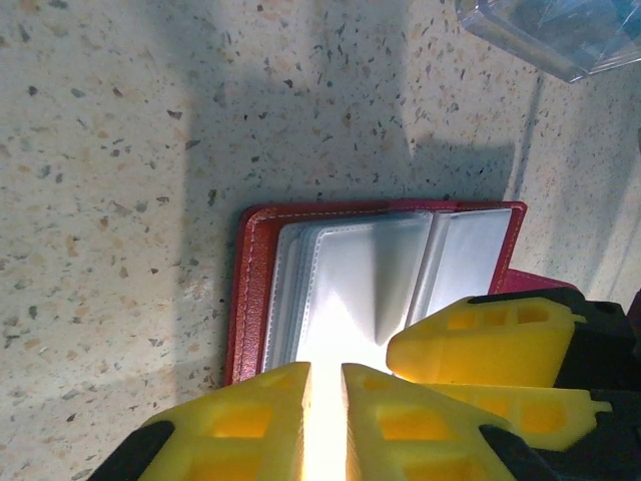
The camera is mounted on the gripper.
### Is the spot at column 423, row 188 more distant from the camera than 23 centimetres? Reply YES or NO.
NO.

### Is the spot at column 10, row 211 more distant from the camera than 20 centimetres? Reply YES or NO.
NO.

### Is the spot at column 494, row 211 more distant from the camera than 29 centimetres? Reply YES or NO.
NO.

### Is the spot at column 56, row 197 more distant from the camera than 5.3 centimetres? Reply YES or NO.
YES.

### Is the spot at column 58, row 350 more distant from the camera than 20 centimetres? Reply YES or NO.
NO.

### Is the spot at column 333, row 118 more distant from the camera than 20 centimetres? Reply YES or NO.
NO.

